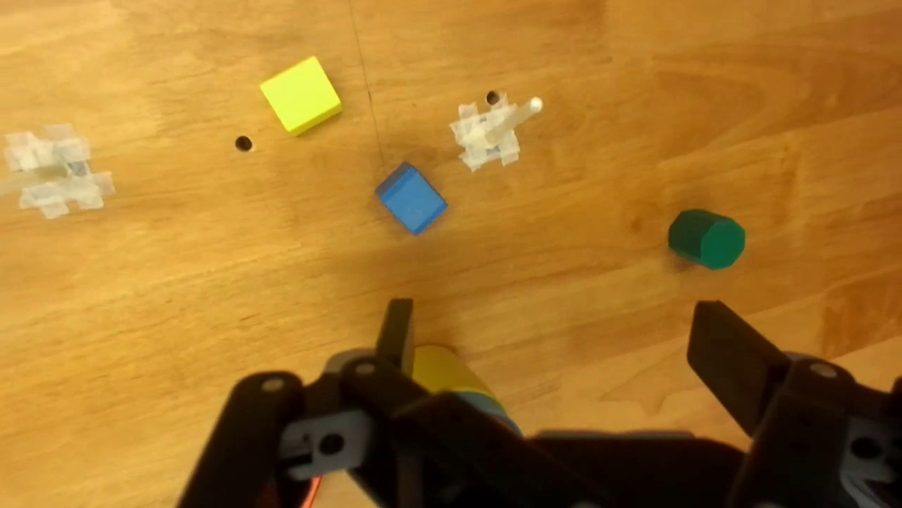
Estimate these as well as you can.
Q: In the image, to move the small blue block @ [405, 192] to the yellow block @ [299, 92], is the direction down or up?
A: down
B: up
A: B
Q: Is the small blue block @ [405, 192] too wide relative to a 5cm gripper opening?
A: No
B: Yes
A: A
Q: Compared with 2cm, is the yellow block @ [299, 92] narrower?
A: No
B: Yes
A: A
